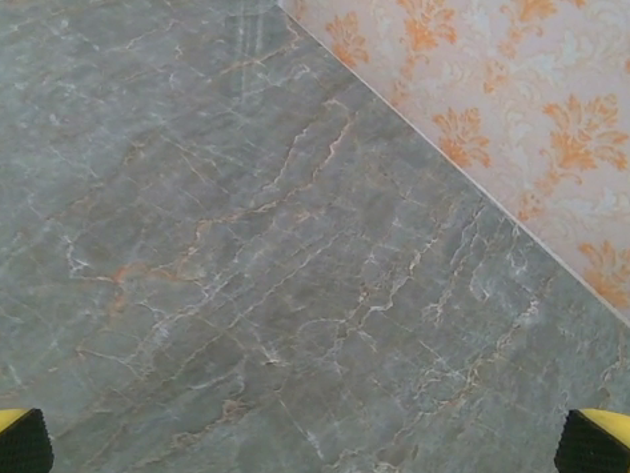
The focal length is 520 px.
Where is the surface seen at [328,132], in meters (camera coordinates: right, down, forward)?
(0.008, -0.066, 0.333)

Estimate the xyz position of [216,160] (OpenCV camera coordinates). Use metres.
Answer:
(-0.057, -0.044, 0.302)

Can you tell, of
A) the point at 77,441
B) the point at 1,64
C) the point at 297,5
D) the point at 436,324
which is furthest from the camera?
the point at 297,5

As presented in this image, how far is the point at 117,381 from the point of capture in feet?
0.704

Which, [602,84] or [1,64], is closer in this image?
[602,84]

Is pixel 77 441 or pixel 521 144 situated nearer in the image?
pixel 77 441

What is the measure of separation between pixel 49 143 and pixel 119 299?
0.375ft

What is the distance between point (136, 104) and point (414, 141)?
0.178m

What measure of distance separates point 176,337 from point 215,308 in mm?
23

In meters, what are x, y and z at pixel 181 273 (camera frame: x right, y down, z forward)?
(-0.065, 0.018, 0.252)

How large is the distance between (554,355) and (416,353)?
0.235 ft

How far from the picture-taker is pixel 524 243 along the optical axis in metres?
0.301

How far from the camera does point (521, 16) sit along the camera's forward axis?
1.039 feet

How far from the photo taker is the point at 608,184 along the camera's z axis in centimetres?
31.0

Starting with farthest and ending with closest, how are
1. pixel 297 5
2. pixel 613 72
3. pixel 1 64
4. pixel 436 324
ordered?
1. pixel 297 5
2. pixel 1 64
3. pixel 613 72
4. pixel 436 324

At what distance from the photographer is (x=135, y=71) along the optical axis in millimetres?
341

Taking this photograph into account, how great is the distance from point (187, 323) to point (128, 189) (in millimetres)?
88

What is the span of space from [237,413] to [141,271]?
0.084 m

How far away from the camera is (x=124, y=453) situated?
0.198 m

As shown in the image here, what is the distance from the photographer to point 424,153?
0.335 meters

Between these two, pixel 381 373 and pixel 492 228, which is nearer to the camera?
pixel 381 373

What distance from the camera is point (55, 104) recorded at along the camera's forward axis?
1.018 ft

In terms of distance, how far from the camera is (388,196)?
0.307 metres
